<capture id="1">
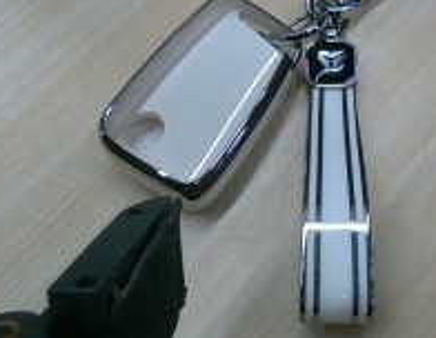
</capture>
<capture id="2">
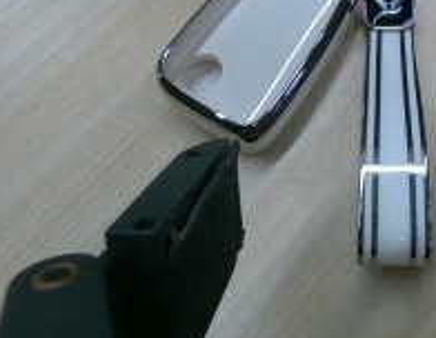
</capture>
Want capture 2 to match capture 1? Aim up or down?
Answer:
up
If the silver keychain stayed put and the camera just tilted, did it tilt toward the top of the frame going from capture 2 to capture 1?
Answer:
yes
